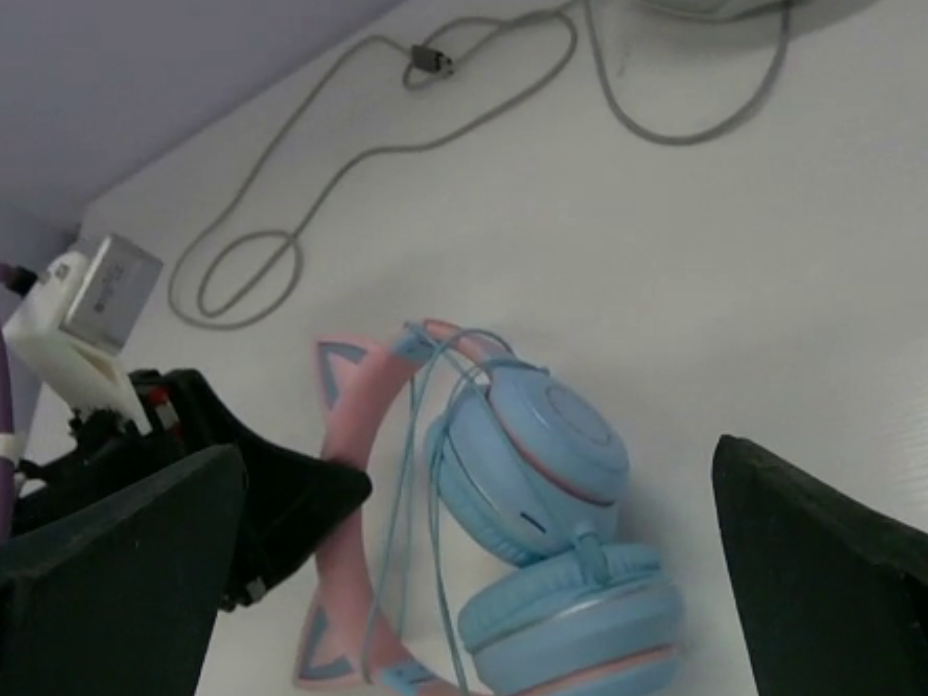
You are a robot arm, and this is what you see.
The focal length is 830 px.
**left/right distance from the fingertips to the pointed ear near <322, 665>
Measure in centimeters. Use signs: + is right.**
-8.2

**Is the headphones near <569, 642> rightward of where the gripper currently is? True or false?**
true

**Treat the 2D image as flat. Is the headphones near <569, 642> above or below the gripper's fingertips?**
below

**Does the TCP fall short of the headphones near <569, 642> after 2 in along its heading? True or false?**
false

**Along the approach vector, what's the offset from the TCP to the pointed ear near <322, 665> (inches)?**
2.3

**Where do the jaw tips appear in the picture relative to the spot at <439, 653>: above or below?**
above

